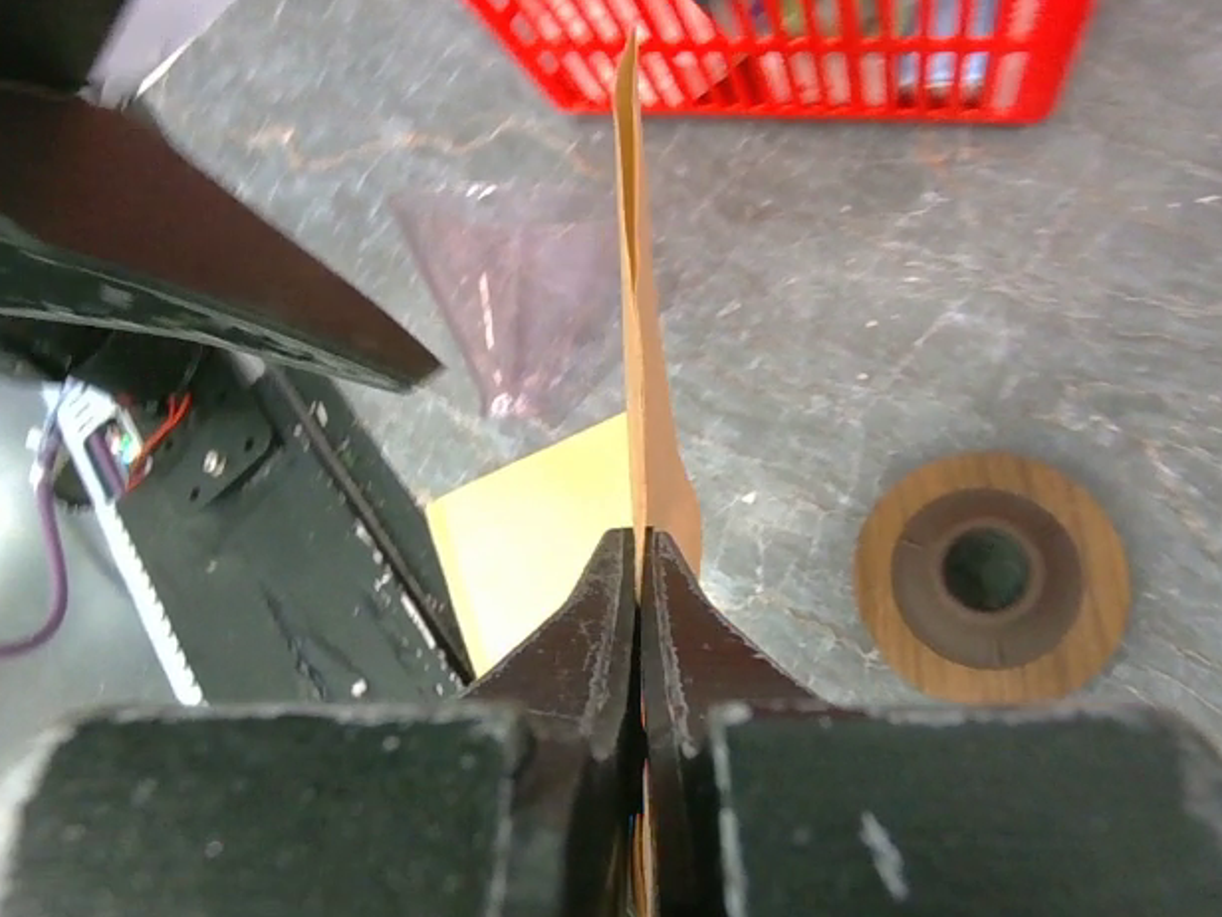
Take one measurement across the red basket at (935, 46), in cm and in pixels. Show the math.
True span ~ 25.5 cm
Edge pixels: (508, 47), (1076, 47)
Span in the image = 1076 - 508 = 568 px
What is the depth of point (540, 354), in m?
0.433
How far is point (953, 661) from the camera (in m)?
0.318
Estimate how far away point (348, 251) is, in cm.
49.7
